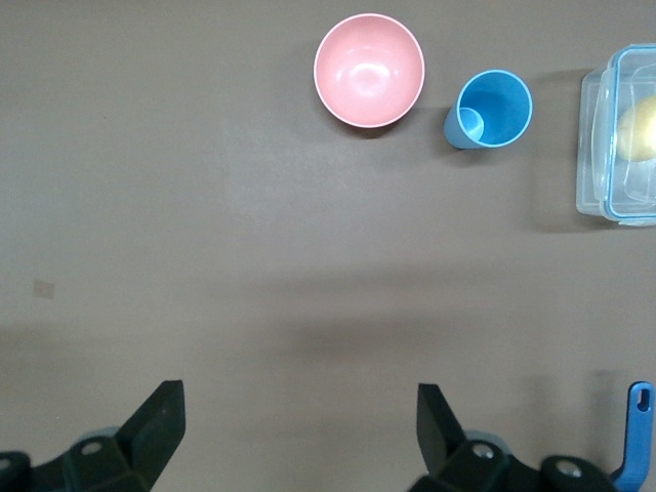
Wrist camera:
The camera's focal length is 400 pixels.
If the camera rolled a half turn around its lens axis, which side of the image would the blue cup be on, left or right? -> left
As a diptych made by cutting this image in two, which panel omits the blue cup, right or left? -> left
